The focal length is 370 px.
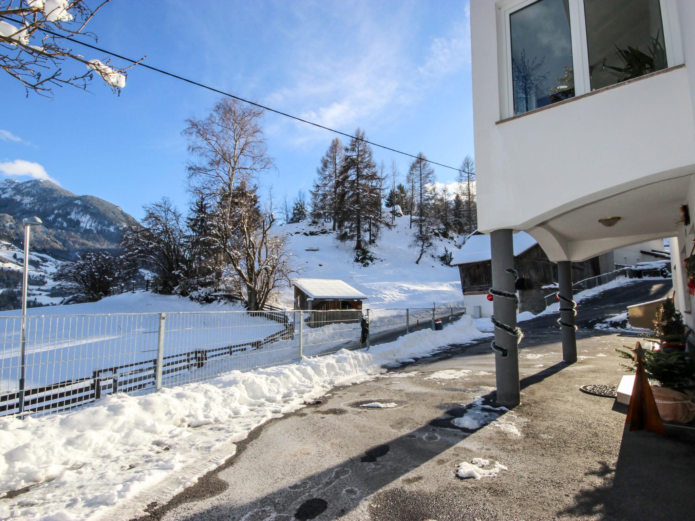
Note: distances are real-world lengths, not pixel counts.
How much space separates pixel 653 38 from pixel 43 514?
7833 mm

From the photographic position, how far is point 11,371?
4.44m

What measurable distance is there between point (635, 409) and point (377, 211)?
46.3 metres

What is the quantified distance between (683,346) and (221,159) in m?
21.3

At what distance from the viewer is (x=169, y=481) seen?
3.26 m

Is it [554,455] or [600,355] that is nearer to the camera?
[554,455]

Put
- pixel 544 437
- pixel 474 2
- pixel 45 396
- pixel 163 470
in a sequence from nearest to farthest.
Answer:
pixel 163 470
pixel 544 437
pixel 45 396
pixel 474 2

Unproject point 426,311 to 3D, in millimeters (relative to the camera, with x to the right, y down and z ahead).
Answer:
(3994, 2591, 18719)

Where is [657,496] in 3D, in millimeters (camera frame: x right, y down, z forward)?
(2397, 1826, 2869)

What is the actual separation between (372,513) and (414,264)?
46.4 metres

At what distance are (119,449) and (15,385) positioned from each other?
2.01 m

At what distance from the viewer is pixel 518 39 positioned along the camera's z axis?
588cm

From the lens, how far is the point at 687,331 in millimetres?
6230

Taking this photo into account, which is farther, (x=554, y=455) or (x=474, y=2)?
(x=474, y=2)

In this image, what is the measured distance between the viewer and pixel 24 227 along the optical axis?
13516 millimetres

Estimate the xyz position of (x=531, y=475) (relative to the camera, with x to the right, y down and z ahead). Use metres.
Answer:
(1.63, 1.90, 3.29)

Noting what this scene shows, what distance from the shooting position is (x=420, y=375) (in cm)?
811

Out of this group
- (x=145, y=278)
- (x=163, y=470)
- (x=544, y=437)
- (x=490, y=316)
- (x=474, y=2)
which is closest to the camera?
(x=163, y=470)

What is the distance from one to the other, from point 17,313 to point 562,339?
29.7 metres

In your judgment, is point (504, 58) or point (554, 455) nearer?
point (554, 455)

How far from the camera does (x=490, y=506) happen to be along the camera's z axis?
2787mm

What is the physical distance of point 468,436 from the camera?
4277 millimetres

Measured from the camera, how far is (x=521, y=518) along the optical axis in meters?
2.64
